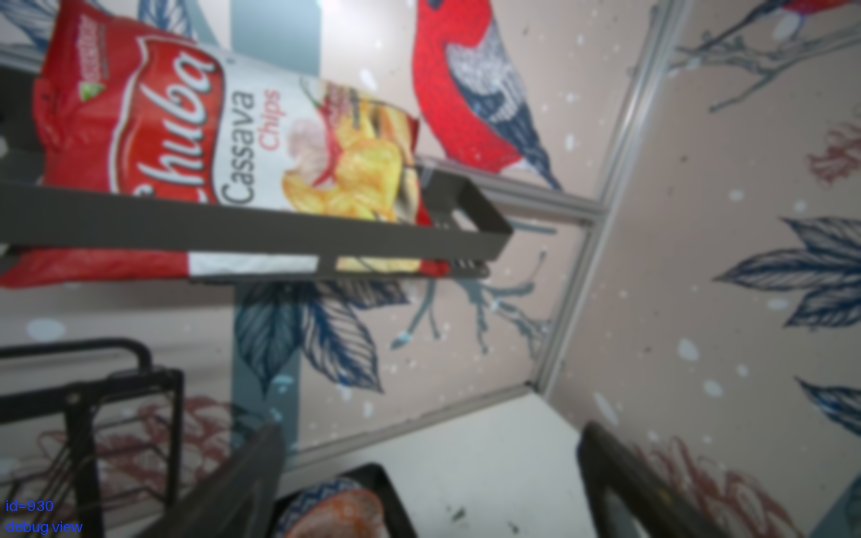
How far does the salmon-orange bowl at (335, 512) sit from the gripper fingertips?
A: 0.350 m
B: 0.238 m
A
